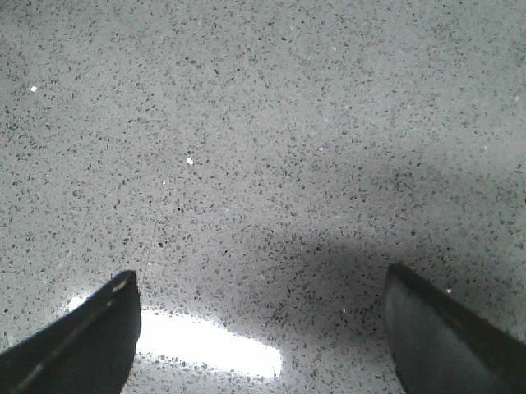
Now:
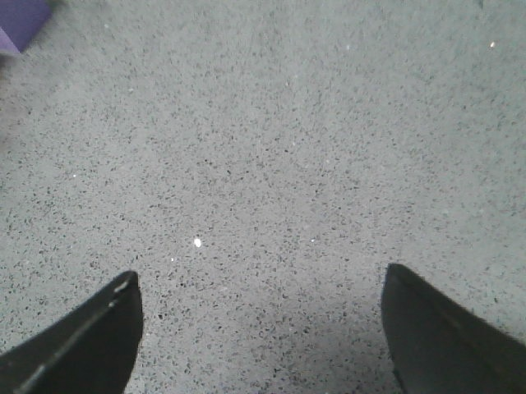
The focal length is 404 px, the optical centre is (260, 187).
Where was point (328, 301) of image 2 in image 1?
[341, 216]
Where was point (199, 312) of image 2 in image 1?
[201, 237]
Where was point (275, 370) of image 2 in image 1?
[289, 290]
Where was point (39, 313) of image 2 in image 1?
[27, 250]
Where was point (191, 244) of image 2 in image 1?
[182, 163]
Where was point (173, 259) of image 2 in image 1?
[164, 182]
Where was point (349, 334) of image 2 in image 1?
[365, 248]
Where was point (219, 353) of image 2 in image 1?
[228, 277]
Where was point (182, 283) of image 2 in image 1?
[178, 208]
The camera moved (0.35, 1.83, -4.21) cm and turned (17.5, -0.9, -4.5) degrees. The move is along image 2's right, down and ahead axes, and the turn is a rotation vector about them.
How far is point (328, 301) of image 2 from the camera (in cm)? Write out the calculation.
Match in image 1: (341, 216)
Lens distortion: small
Corrected for the turn = (341, 216) rotated by (-17.5, 0.9, 4.5) degrees = (346, 355)
Parallax in y = 355 − 301 = 54 px
Pixels from centre = 355 − 187 = 168 px
Depth = (focal length × move down − pixels from centre × move ahead) / parallax = (404 × 1.83 − 168 × (-4.21)) / 54 = (739.32 − (-707.28)) / 54 = 1446.6 / 54 = 26.8 cm
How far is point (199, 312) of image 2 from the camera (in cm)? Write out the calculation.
Match in image 1: (201, 237)
Lens distortion: small
Corrected for the turn = (201, 237) rotated by (-17.5, 0.9, 4.5) degrees = (193, 366)
Parallax in y = 366 − 312 = 54 px
Pixels from centre = 366 − 187 = 179 px
Depth = (focal length × move down − pixels from centre × move ahead) / parallax = (404 × 1.83 − 179 × (-4.21)) / 54 = (739.32 − (-753.59)) / 54 = 1492.91 / 54 = 27.6 cm
